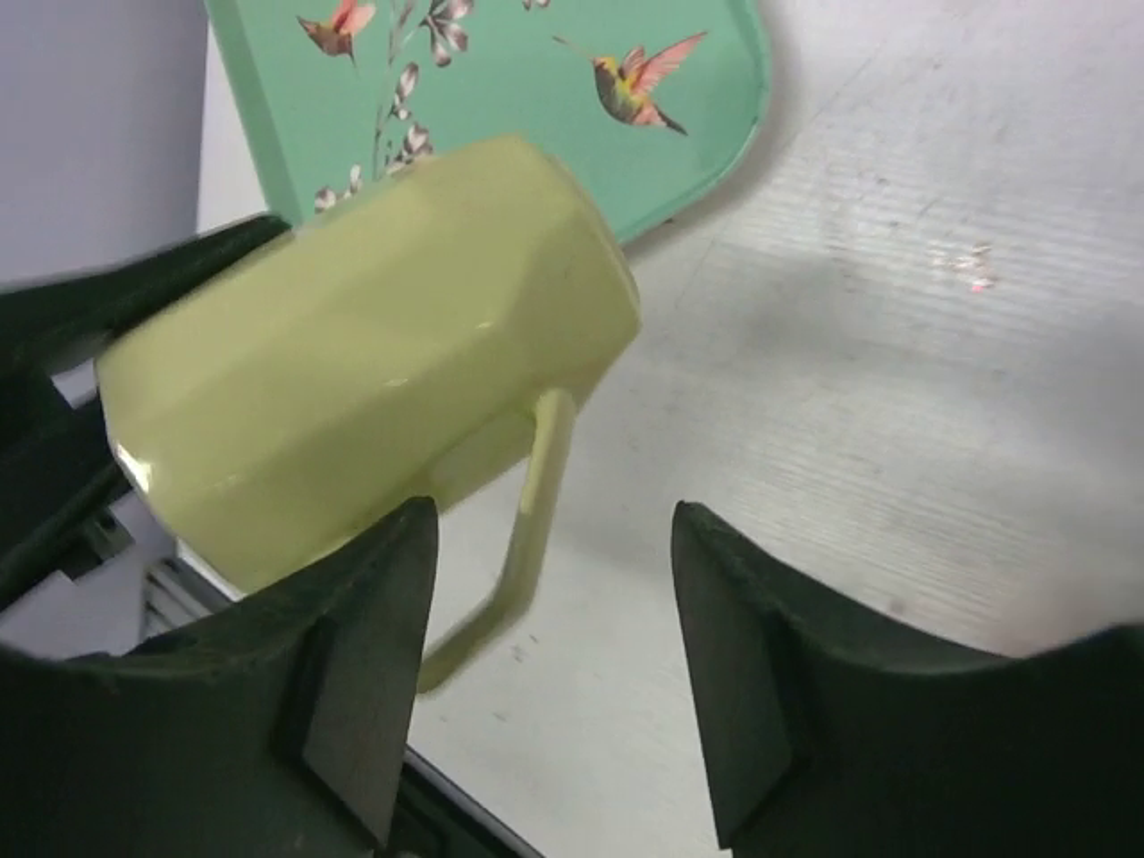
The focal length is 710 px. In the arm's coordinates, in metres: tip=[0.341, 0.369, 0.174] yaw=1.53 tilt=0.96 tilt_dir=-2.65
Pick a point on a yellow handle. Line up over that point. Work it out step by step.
Yellow handle: pixel (510, 599)
Spot straight below the gripper: (554, 515)
Offset right in the image ≈ 0.002 m
Offset up in the image ≈ -0.014 m
Image right, in the arm's axes = (cos(yaw), sin(yaw)) = (cos(1.53), sin(1.53)) = (0.041, 0.999)
Image up, in the arm's axes = (-sin(yaw), cos(yaw)) = (-0.999, 0.041)
Move = offset right * image right + offset up * image up = 0.002 * (0.041, 0.999) + (-0.014) * (-0.999, 0.041) = (0.014, 0.001) m
New position = tip + move = (0.341, 0.369) + (0.014, 0.001) = (0.355, 0.370) m
Length of the move = sqrt(0.014^2 + 0.001^2) = 0.014 m
Already lined up (within 0.02 m)? 0.014 < 0.02, so yes
